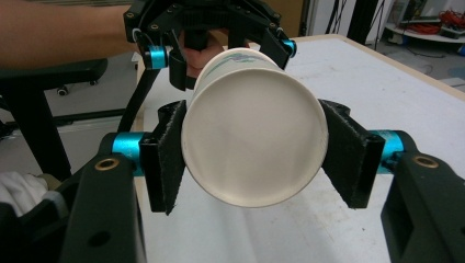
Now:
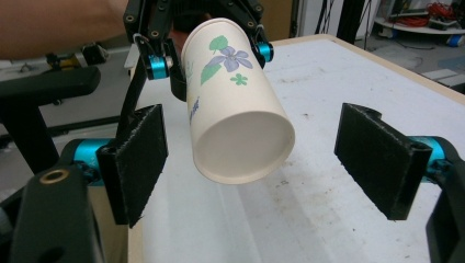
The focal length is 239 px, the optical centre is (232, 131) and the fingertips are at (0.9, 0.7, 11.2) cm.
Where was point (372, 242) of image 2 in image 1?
[381, 243]
